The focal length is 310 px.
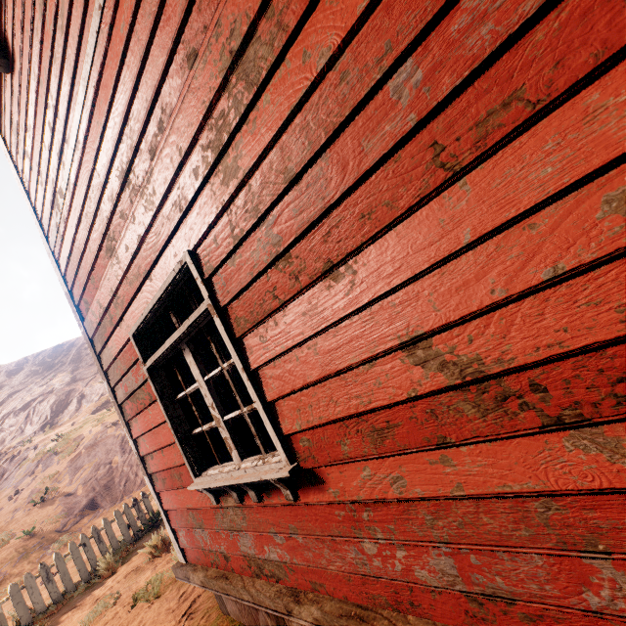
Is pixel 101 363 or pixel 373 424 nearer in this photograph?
pixel 373 424

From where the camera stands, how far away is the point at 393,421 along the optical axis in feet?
4.50

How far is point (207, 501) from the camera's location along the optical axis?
8.98 ft

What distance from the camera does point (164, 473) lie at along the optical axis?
3268 mm

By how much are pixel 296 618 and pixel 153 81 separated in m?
3.50

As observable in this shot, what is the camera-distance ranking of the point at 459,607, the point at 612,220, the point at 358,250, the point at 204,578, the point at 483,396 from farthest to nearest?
1. the point at 204,578
2. the point at 459,607
3. the point at 358,250
4. the point at 483,396
5. the point at 612,220

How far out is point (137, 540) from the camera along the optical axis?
304 inches

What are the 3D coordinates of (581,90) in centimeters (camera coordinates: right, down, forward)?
(69, -57, 80)

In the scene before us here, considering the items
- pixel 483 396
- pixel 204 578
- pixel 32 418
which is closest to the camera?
pixel 483 396

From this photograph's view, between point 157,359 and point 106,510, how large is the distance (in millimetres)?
13979

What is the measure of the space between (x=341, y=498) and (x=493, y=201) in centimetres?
156

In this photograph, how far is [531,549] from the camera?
44.1 inches

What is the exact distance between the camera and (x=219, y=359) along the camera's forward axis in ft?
7.25

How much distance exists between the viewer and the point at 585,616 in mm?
1079

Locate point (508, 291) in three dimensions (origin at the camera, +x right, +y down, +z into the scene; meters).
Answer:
(0.61, -0.07, 0.99)

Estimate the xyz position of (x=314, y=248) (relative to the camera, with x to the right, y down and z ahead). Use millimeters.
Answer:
(7, -291, 1421)

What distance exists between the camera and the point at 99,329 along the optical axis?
3502 mm

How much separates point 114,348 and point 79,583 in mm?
6976

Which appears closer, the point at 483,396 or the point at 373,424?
the point at 483,396

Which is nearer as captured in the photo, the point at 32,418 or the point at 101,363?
the point at 101,363

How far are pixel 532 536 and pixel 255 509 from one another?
179 cm

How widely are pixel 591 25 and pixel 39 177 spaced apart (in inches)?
189

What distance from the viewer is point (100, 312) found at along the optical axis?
3.30m
